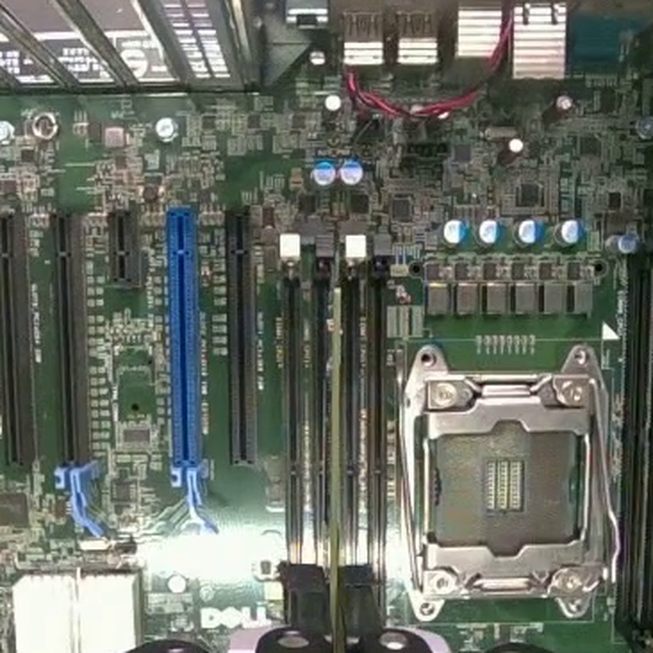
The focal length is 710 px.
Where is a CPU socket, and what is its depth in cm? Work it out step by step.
Location: (505, 496)
Edge pixels: (509, 373), (509, 596)
Apparent size = 596 - 373 = 223 px
Actual size: about 8.4 cm
Distance from the camera = focal length * actual size / apparent size = 710 * 8.4 / 223 = 26.7 cm
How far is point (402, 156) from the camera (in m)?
0.250
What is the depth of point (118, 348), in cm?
25.7
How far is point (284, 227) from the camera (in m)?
0.253
